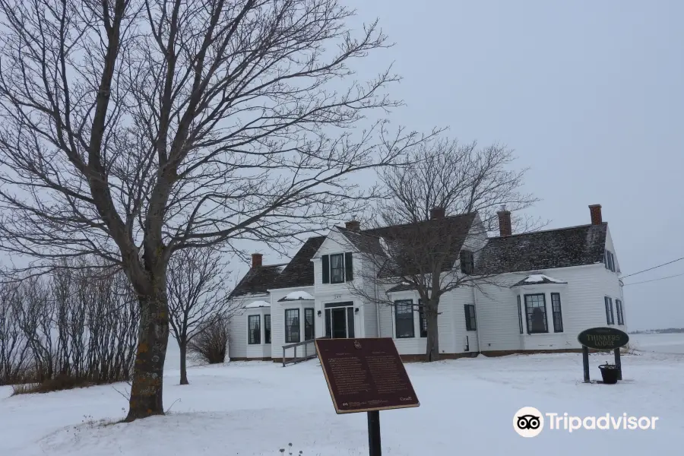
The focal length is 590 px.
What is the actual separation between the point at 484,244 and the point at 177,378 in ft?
57.8

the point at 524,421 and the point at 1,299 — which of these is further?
the point at 1,299

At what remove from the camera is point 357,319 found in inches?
1152

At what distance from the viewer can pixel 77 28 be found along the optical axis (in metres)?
10.5

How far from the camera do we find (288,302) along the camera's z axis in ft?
105

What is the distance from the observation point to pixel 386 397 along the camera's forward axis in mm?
7137

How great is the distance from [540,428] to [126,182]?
7995 millimetres

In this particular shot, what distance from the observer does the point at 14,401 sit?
56.7 ft

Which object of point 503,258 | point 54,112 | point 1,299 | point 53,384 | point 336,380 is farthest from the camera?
point 503,258

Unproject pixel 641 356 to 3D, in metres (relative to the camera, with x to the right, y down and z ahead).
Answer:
(12.38, 5.30, 24.61)

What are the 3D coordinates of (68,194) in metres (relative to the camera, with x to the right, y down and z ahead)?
(-4.57, -0.56, 9.91)

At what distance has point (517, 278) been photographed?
28859mm

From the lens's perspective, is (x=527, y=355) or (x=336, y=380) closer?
(x=336, y=380)

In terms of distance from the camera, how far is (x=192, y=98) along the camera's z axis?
11102 mm

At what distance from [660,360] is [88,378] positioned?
20790mm

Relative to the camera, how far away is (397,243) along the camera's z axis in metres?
25.2

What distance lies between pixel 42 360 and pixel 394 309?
50.6ft

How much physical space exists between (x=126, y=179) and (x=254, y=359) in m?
27.2

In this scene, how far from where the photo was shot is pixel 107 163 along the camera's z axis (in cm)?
963

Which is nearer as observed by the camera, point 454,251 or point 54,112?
point 54,112

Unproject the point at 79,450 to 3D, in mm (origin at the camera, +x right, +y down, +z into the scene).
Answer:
(-4054, 3432, 9180)

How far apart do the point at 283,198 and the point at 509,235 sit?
23.4 metres

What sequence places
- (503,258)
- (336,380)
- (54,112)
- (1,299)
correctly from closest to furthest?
(336,380) < (54,112) < (1,299) < (503,258)
